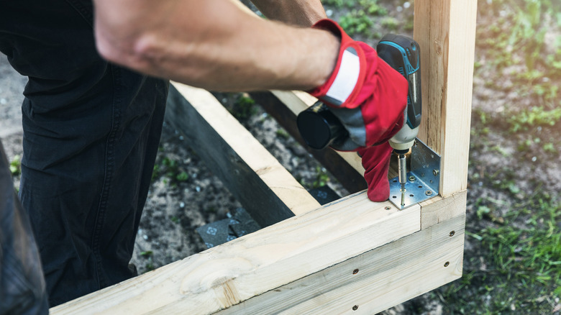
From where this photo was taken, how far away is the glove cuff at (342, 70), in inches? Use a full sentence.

The depth of the glove cuff at (342, 70) is 37.2 in.

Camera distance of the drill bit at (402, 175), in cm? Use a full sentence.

The drill bit at (402, 175) lies at roughly 114.1 cm from the camera.

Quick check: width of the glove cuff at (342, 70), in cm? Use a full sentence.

Edge to edge, the glove cuff at (342, 70) spans 6.8 cm.

